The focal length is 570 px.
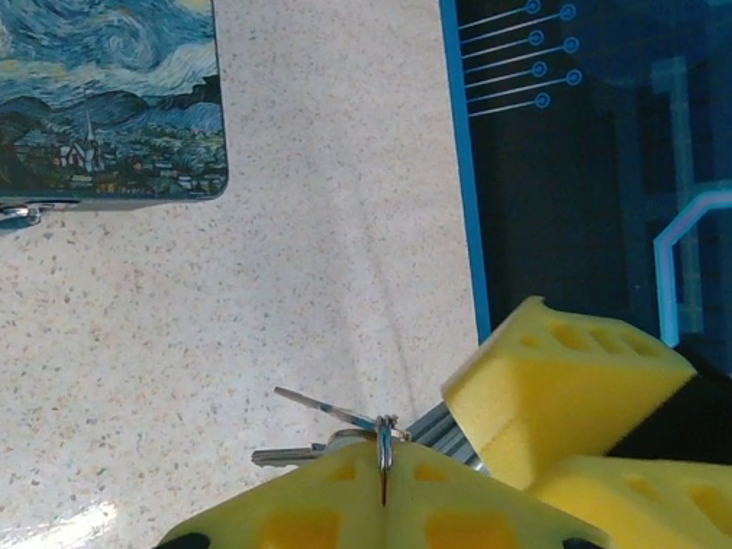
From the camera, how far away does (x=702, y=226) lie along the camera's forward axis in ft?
1.94

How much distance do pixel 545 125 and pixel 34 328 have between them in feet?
1.90

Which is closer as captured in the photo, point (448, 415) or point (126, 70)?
point (126, 70)

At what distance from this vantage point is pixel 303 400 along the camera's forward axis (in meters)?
0.43

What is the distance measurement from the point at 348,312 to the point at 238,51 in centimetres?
22.6

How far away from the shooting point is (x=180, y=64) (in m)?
0.27

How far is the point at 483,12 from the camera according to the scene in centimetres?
68.9

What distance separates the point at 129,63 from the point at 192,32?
4.2 cm

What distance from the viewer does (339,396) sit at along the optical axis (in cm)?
47.7

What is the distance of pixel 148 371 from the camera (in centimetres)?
33.6

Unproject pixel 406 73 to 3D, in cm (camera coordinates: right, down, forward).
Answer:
(4.3, -21.1, 58.6)

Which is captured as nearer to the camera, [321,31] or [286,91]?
[286,91]

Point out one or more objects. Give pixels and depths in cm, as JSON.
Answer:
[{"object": "church steeple", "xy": [89, 132], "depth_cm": 23.5}]

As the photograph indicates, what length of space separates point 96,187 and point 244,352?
0.607 ft

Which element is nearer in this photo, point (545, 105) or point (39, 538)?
point (39, 538)

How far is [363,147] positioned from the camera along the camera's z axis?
1.701 feet

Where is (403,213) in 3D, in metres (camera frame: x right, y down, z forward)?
(0.038, -0.062, 0.572)

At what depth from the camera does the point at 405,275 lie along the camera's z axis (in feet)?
1.86
